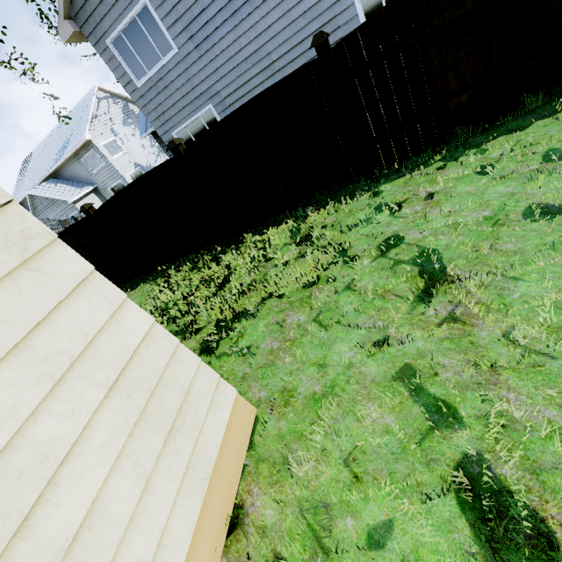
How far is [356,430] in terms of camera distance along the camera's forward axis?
6.82 ft

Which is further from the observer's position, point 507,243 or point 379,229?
point 379,229

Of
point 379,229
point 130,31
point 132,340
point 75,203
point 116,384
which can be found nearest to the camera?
point 116,384

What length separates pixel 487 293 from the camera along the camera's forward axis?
223cm

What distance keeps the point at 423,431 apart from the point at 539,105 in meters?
4.85

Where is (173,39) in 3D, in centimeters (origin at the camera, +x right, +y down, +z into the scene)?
(-328, -736, 858)

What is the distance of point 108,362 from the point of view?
1.63 metres

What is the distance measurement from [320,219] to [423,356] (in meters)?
2.95

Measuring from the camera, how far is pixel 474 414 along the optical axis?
179 centimetres

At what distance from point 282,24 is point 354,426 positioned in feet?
33.2

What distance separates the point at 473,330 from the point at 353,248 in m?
1.88

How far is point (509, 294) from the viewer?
2230mm

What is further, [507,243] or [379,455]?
[507,243]

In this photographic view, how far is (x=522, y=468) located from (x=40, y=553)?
2.35 meters

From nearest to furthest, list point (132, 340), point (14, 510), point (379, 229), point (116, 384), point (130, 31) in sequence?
point (14, 510), point (116, 384), point (132, 340), point (379, 229), point (130, 31)

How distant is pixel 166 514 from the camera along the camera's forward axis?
1678mm

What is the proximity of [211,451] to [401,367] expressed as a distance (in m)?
1.60

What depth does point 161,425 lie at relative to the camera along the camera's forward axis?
5.91ft

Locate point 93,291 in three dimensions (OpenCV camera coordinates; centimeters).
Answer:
(-112, 6, 167)

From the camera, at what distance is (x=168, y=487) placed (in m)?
1.73

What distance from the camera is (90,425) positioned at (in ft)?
4.86

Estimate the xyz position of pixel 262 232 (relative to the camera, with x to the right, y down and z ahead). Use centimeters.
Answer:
(-37, -101, 582)

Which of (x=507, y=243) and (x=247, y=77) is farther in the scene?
(x=247, y=77)
